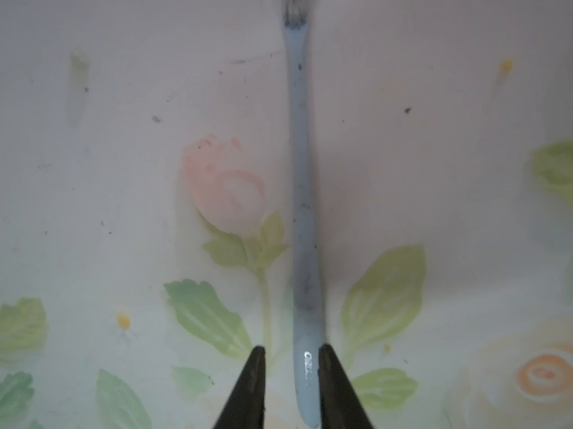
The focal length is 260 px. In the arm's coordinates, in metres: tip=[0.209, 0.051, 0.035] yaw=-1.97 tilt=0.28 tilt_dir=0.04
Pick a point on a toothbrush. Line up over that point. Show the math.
Toothbrush: at (309, 329)
Spot straight below the gripper: (300, 308)
Offset right in the picture: about 0.005 m
Offset up in the picture: about -0.009 m
Picture right, in the arm's axes = (cos(yaw), sin(yaw)) = (cos(-1.97), sin(-1.97)) = (-0.389, -0.921)
Picture up, in the arm's axes = (-sin(yaw), cos(yaw)) = (0.921, -0.389)
Move = offset right * picture right + offset up * picture up = 0.005 * (-0.389, -0.921) + (-0.009) * (0.921, -0.389) = (-0.010, -0.001) m
Target = tip + move = (0.209, 0.051) + (-0.010, -0.001) = (0.199, 0.050) m
Distance to move = sqrt((-0.010)^2 + (-0.001)^2) = 0.010 m
Lined up before moving (within 0.02 m)? 0.010 < 0.02, so yes
